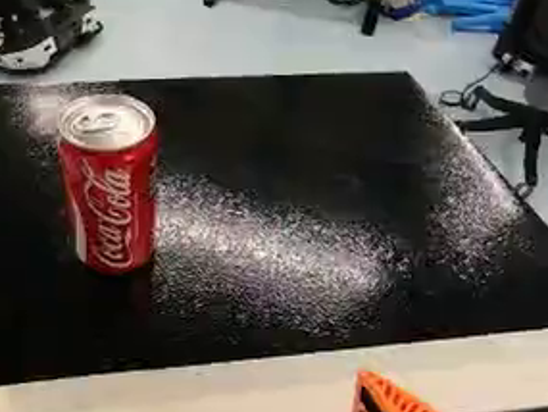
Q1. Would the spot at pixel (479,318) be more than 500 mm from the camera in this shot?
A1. no

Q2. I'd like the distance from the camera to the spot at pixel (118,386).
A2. approx. 241 mm

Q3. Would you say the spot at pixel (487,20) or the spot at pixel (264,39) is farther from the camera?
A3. the spot at pixel (487,20)

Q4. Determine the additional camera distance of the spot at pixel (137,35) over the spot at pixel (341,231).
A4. approx. 2009 mm

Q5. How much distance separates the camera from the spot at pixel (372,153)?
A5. approx. 470 mm

